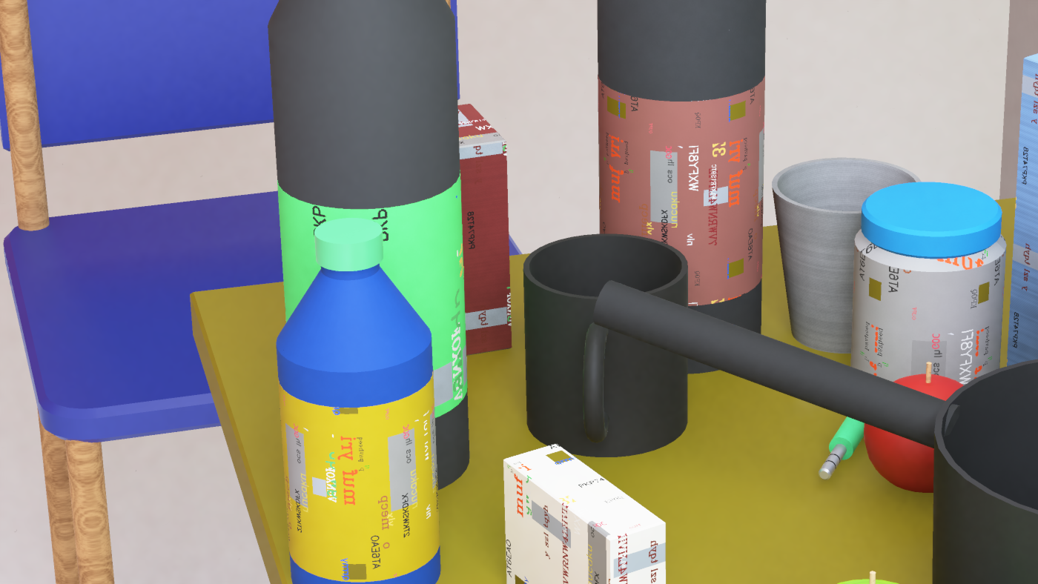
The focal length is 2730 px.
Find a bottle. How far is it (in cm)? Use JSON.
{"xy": [358, 422], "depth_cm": 120.6}
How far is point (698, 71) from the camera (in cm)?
139.4
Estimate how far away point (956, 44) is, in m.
4.287
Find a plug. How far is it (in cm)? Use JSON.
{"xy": [842, 445], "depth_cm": 136.4}
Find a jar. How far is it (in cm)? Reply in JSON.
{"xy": [928, 282], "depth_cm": 137.6}
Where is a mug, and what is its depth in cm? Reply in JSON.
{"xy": [594, 365], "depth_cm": 132.2}
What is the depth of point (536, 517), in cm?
121.7
